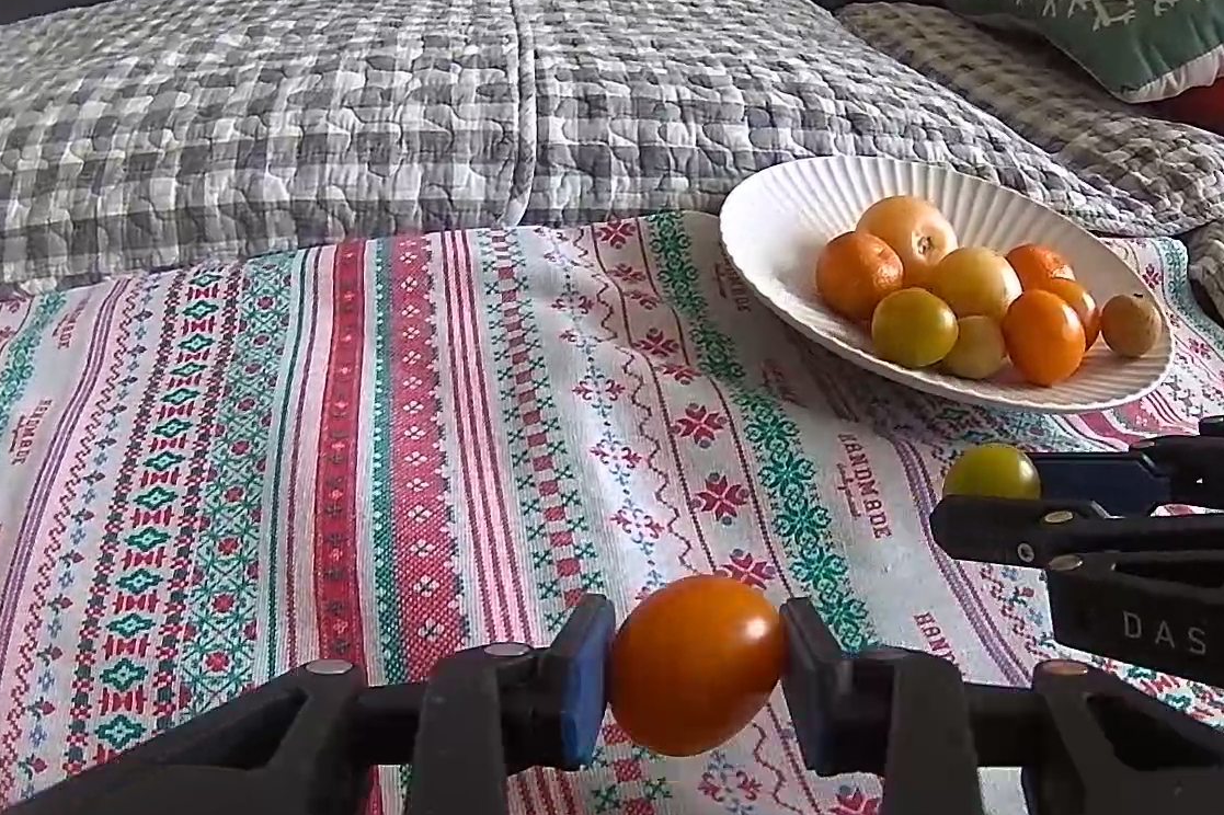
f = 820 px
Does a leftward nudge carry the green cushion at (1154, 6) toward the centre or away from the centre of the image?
toward the centre
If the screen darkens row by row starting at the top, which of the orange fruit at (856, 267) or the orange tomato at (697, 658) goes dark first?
the orange fruit
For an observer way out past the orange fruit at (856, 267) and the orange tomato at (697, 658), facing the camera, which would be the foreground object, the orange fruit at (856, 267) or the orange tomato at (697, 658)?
the orange fruit
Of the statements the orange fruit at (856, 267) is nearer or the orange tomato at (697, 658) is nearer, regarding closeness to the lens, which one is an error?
the orange fruit is nearer
